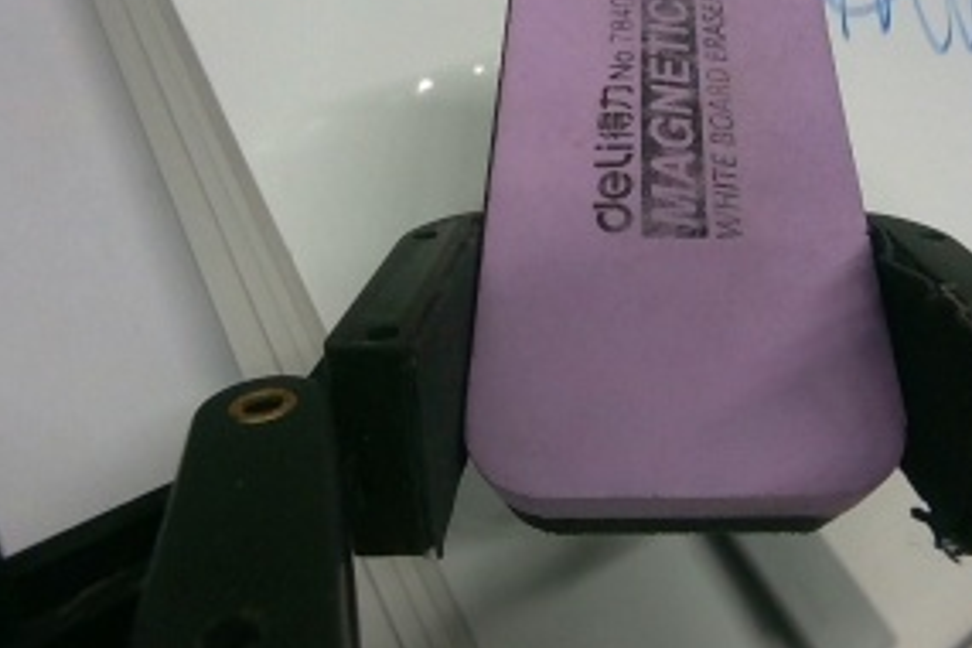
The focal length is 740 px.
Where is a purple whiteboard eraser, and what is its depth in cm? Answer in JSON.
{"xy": [687, 397], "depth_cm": 8.2}
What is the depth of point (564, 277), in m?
0.088
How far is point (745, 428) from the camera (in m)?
0.081
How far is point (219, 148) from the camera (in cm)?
16.6
